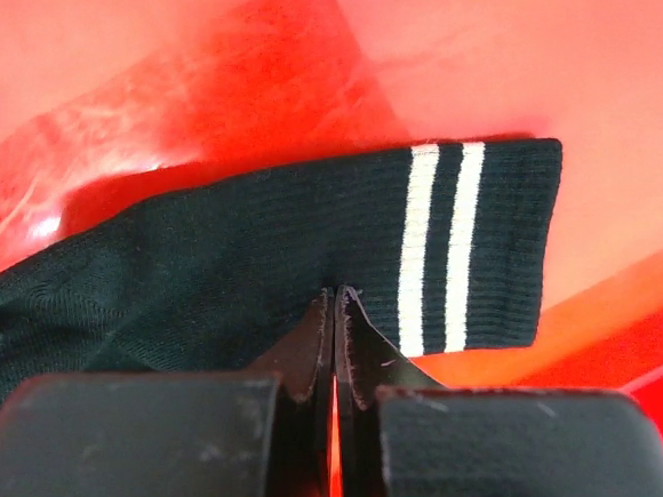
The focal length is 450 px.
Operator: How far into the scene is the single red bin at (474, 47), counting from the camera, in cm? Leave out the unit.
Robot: 13.1
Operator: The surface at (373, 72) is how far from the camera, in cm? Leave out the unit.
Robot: 12.8
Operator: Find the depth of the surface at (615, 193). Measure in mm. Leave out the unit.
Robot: 160
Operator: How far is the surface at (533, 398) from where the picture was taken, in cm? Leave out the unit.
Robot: 3.3
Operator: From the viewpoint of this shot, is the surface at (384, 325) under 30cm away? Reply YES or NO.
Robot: YES.
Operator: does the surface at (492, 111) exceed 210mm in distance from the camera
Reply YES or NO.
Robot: NO.
